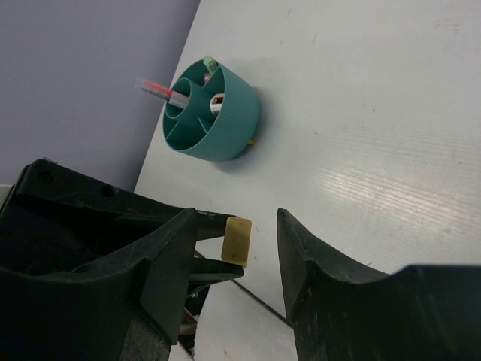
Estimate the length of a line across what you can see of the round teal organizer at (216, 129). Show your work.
Actual size ≈ 13.6 cm
Opposite edges: (197, 157), (226, 68)
Size in the image = √((226 - 197)² + (157 - 68)²) = 94 px
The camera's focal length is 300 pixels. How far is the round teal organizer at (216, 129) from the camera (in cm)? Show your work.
Depth = focal length · actual size / size in the image = 300 · 13.6 / 94 = 43.4 cm
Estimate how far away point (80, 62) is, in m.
0.600
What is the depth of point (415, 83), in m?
0.327
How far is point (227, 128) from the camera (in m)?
0.414
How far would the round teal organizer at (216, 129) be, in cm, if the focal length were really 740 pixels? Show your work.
Depth = focal length · actual size / size in the image = 740 · 13.6 / 94 = 107.1 cm
